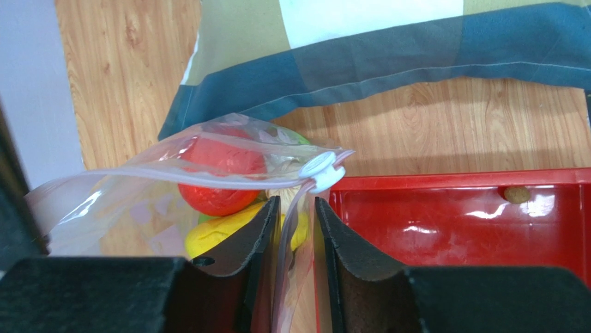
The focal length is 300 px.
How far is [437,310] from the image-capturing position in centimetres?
3.0

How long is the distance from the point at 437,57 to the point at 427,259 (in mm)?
229

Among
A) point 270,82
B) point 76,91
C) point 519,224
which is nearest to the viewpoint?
point 270,82

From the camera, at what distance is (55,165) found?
1.543 ft

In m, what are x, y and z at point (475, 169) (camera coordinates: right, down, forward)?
(0.201, 0.001, 0.340)

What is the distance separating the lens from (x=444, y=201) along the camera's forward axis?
34.8cm

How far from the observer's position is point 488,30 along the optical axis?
233 mm

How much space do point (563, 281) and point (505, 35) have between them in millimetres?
271

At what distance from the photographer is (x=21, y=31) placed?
45.9cm

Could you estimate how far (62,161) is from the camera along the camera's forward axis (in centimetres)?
48.2

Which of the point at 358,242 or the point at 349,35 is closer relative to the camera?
the point at 358,242

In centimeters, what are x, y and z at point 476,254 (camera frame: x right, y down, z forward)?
(20.4, 9.7, 34.2)

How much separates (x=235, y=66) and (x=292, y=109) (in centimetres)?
8.2

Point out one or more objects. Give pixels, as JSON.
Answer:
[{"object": "white slider", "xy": [322, 171]}]

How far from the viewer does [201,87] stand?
317mm

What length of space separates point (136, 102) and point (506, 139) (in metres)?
0.514

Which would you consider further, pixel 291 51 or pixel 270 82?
pixel 270 82

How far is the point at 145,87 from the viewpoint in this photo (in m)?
0.468
